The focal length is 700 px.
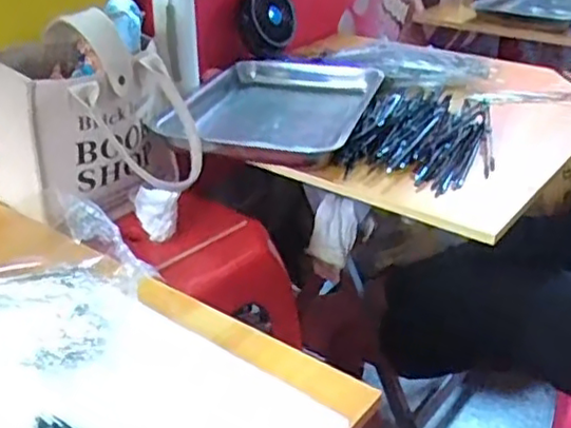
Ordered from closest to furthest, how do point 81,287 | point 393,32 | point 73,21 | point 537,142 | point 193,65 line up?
point 81,287, point 73,21, point 537,142, point 193,65, point 393,32

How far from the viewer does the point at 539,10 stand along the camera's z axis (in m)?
1.377

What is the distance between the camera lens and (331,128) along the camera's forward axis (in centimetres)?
100.5

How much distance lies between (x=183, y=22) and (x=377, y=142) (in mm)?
345

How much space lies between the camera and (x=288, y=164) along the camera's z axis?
87.0 cm

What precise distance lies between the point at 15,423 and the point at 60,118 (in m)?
0.376

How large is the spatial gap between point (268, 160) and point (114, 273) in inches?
9.58

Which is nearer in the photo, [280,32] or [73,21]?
[73,21]

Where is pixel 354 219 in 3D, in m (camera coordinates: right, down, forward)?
(0.104, 0.009, 1.050)

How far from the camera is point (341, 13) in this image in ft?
4.598

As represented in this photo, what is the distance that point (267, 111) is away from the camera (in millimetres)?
1063

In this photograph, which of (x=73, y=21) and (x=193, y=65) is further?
(x=193, y=65)

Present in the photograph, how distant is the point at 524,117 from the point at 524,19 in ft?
1.463

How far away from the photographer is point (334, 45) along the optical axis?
3.954ft

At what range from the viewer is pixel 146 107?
90.7cm

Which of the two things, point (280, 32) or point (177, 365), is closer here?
point (177, 365)

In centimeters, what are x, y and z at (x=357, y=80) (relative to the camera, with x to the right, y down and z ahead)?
(11.3, -20.9, 109.1)

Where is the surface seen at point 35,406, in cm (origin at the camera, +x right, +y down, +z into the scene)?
(-21.2, 16.3, 58.8)

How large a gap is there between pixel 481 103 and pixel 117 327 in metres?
0.617

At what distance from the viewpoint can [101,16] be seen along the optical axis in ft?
2.666

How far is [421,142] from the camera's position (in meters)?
0.895

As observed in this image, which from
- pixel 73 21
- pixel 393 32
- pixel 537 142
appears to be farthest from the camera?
pixel 393 32

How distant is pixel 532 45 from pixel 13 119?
1.009 m
